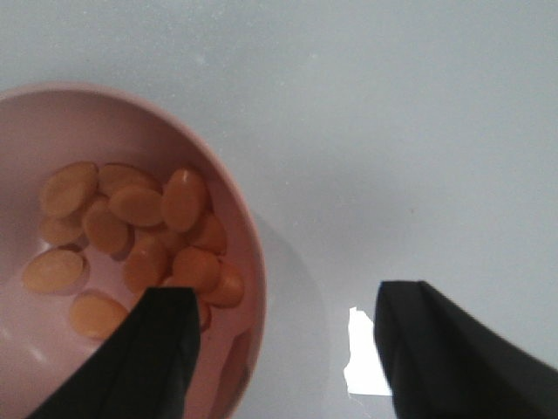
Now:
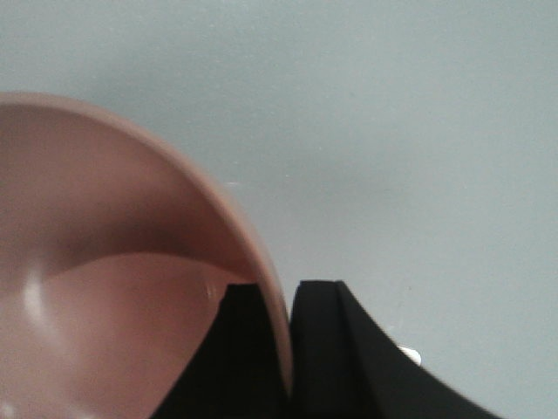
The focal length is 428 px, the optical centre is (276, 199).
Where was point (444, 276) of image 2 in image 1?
[443, 190]
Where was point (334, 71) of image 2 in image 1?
out of view
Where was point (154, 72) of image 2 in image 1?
[48, 24]
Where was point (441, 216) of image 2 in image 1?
[425, 120]
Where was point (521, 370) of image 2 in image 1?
[556, 279]
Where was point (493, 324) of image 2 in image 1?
[511, 233]
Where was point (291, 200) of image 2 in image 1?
[245, 141]
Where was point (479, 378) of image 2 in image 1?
[508, 299]
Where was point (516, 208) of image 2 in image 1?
[511, 91]
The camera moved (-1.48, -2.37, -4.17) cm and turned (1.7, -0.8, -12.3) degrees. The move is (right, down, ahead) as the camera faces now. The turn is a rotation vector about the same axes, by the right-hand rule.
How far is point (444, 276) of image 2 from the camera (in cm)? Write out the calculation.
In image 1: (443, 190)
Lens distortion: small
Corrected for the turn = (443, 190) rotated by (-1.7, 0.8, 12.3) degrees = (447, 239)
Shift in y = 239 - 276 = -37 px
Pixels from centre = 239 - 199 = 40 px
Depth = (focal length · move down - pixels from centre · move ahead) / shift = (428 · (-2.37) - 40 · (-4.17)) / (-37) = (-1014.36 - (-166.8)) / (-37) = -847.56 / (-37) = 22.9 cm
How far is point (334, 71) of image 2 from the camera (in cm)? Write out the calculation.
In image 1: out of view, so can't triangulate
Depth by eye ≈ 24.8 cm
